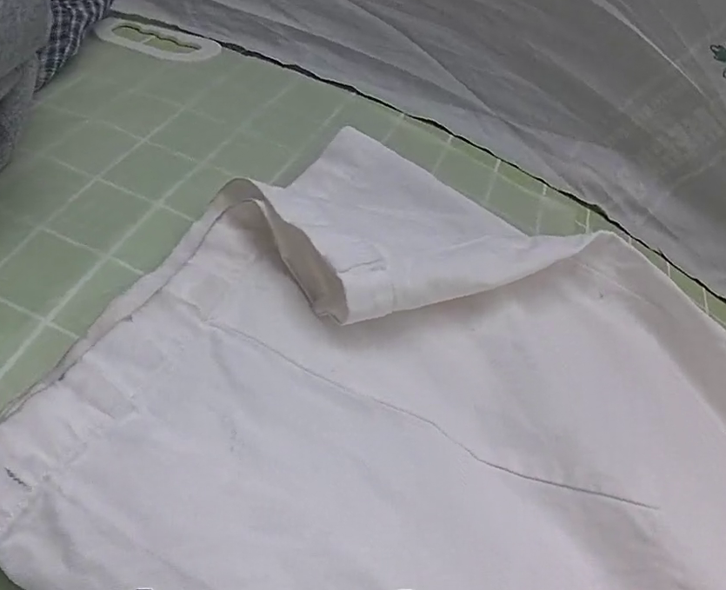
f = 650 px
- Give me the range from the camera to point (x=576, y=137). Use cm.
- 48.0 cm
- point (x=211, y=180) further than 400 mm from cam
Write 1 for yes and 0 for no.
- 0
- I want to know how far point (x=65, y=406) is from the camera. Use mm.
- 202 mm
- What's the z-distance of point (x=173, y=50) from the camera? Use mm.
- 432 mm
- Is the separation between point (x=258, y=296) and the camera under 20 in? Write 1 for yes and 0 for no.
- 1
